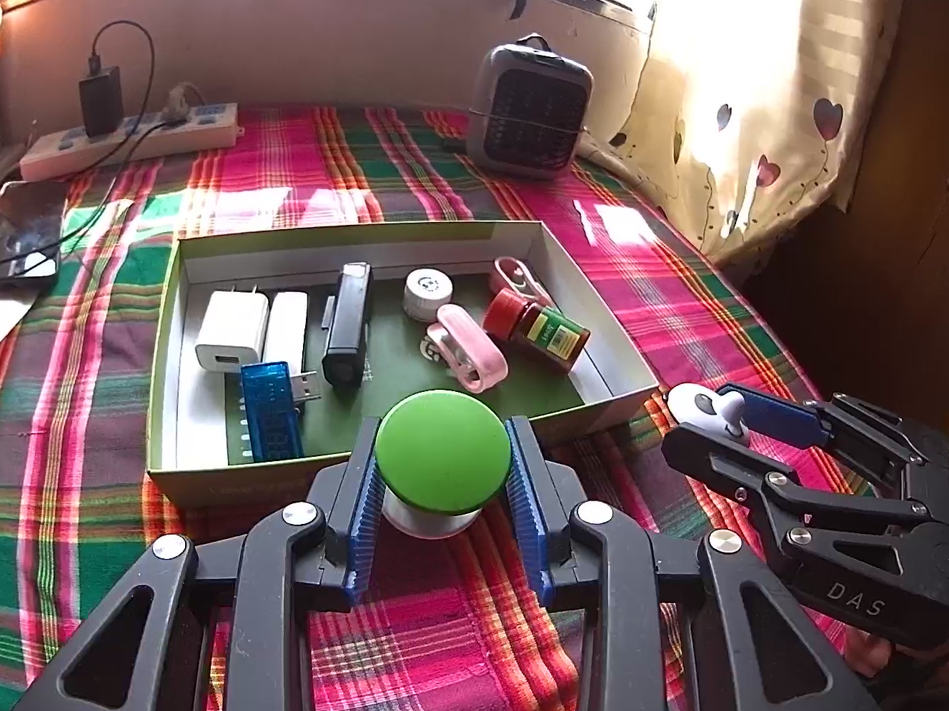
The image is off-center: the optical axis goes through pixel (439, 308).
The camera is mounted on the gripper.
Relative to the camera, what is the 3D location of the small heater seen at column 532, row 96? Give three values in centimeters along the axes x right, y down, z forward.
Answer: 8.7, -21.1, 38.0
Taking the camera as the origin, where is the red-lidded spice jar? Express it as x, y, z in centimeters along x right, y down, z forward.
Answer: 4.1, 0.1, 23.9
